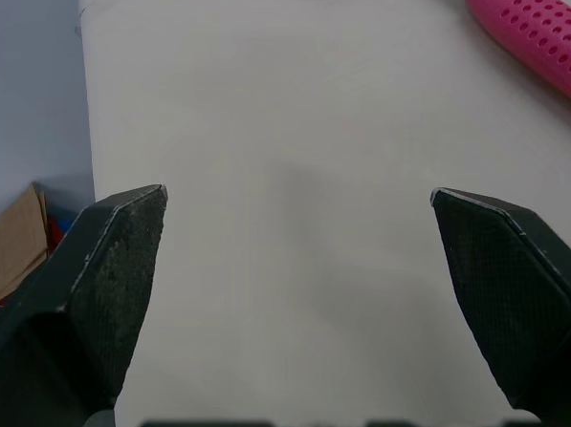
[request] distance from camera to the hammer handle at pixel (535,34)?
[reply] The camera is 0.148 metres from the hammer handle at pixel (535,34).
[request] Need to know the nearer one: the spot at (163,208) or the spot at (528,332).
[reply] The spot at (528,332) is the nearer one.
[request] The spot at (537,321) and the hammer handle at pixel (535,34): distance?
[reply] I get 0.137 metres.
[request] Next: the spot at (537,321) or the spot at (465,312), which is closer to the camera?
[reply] That would be the spot at (537,321).
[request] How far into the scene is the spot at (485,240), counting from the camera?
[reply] Maybe 0.074 metres.
